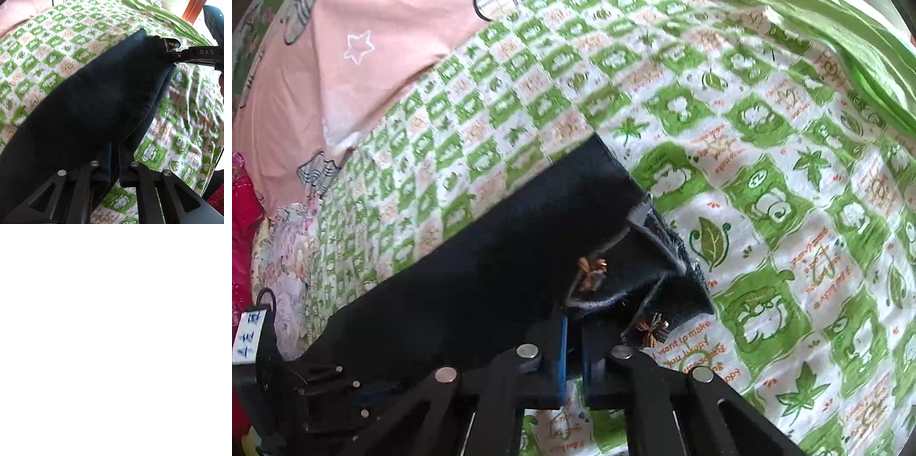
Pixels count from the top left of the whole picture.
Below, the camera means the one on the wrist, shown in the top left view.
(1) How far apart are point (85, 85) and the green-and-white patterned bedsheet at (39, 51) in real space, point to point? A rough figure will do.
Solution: Straight line: 17 centimetres.
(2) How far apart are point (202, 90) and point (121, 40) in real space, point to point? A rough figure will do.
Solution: Straight line: 22 centimetres.
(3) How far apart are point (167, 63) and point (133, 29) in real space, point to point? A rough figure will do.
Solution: Straight line: 16 centimetres.
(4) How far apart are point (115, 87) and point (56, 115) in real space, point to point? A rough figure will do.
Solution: Straight line: 9 centimetres.
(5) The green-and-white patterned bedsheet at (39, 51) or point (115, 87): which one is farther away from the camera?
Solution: The green-and-white patterned bedsheet at (39, 51) sits farther back.
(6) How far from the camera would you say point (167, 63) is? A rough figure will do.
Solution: Roughly 16 centimetres from the viewpoint.
